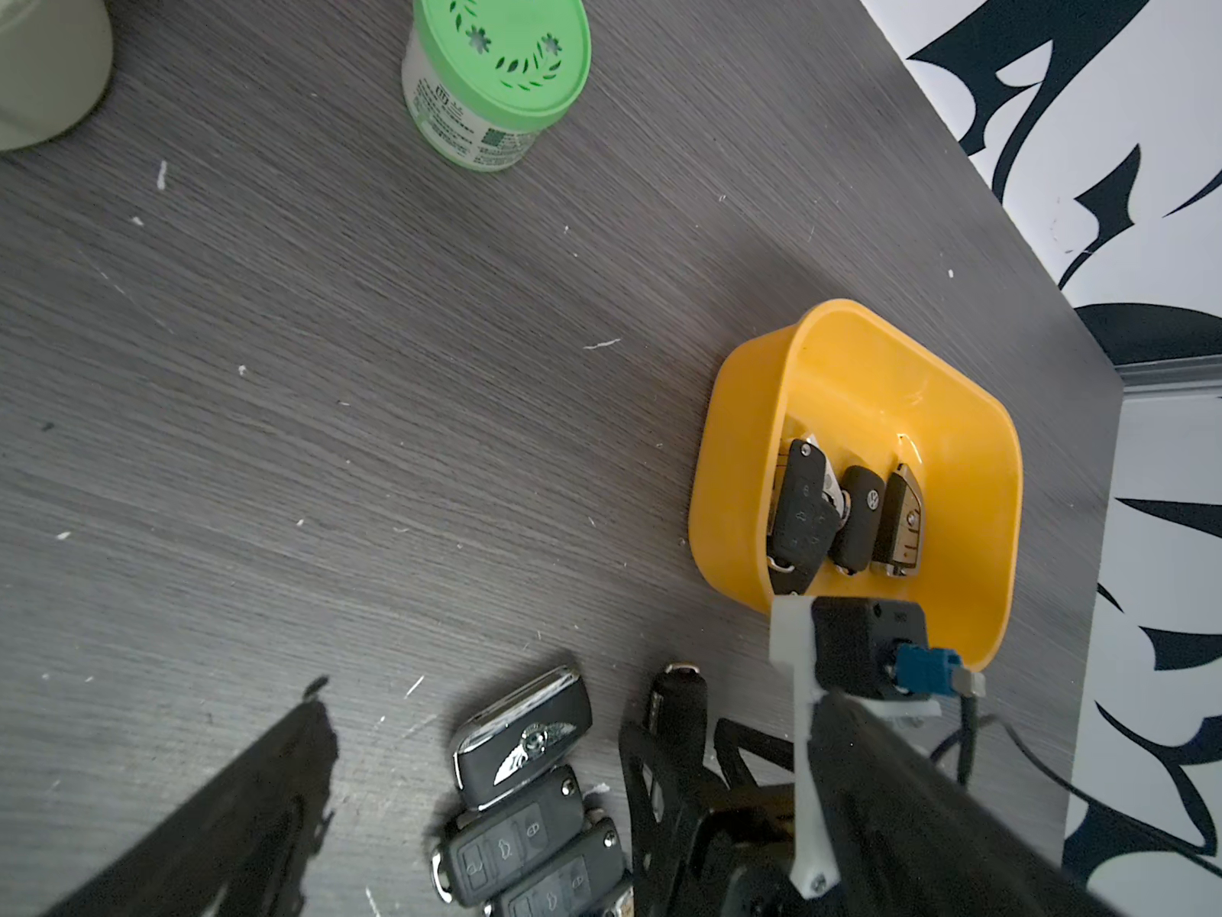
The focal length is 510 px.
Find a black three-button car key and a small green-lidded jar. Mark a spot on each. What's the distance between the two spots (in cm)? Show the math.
Black three-button car key: pixel (501, 848), depth ~ 21.8 cm
Small green-lidded jar: pixel (496, 65), depth ~ 18.9 cm
Gap in the image plane ~ 29.3 cm
Depth gap = 21.8 - 18.9 = 2.9 cm
Total distance = sqrt(gap in the image plane**2 + depth gap**2) = sqrt(29.3**2 + 2.9**2) = 29.4 cm
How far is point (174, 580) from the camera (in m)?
0.182
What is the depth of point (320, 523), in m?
0.204
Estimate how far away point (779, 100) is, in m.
0.340
